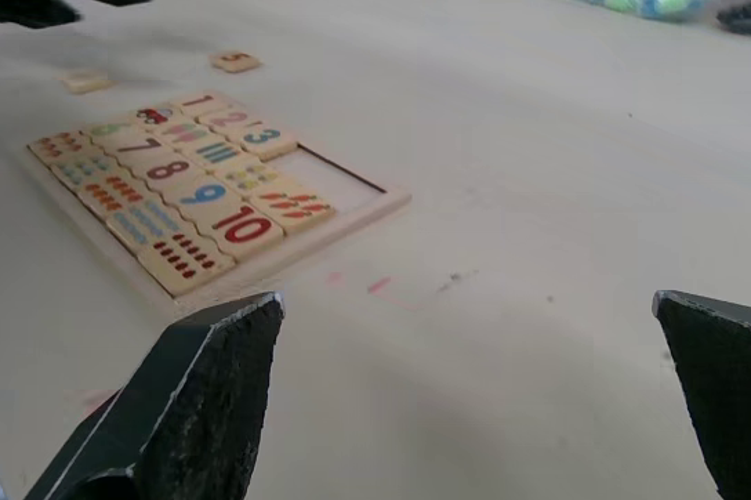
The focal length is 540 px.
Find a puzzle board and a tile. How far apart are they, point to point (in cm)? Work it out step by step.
Puzzle board: at (200, 196), depth: about 26.1 cm
Tile: at (185, 261), depth: about 22.3 cm
Difference in the image plane: about 3.4 cm
Depth difference = 26.1 - 22.3 = 3.8 cm
Distance = sqrt(difference in the image plane^2 + depth difference^2) = sqrt(3.4^2 + 3.8^2) = 5.1 cm
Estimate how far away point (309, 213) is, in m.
0.25
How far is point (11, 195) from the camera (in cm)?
27.0
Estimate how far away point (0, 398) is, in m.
0.17
